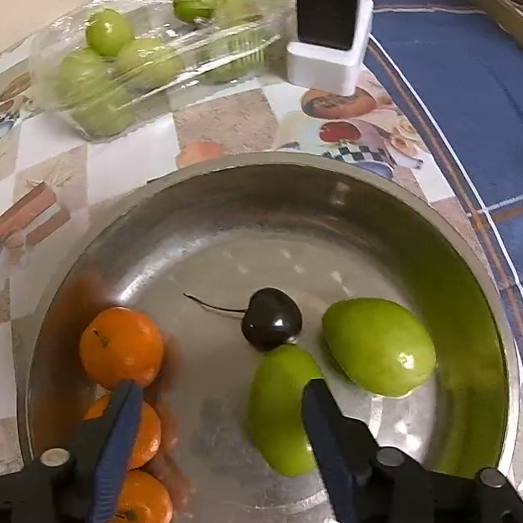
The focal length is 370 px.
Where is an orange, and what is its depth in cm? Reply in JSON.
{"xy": [119, 345], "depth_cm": 15.8}
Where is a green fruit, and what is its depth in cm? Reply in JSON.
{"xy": [377, 342], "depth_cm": 13.7}
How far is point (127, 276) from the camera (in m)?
0.19
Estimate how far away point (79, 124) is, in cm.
21.8
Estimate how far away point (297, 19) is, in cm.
18.4
